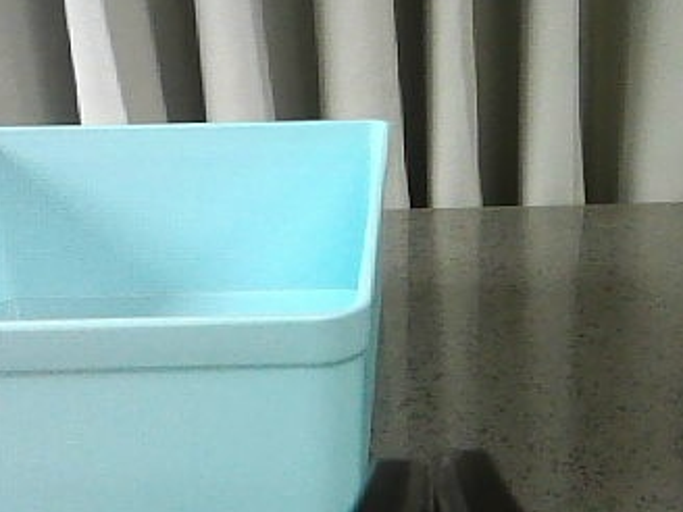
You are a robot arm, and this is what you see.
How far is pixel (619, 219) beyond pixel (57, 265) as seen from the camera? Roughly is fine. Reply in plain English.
11 centimetres more distance.

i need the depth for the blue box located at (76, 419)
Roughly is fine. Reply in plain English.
The depth is 30 centimetres.

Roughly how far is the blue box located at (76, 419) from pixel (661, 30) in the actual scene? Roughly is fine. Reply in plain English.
Approximately 56 centimetres.

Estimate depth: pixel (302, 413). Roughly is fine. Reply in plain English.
It's 29 centimetres away.

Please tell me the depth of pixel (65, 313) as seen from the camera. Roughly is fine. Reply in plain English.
I'd say 59 centimetres.

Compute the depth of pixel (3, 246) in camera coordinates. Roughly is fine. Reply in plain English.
The camera is 61 centimetres from pixel (3, 246).

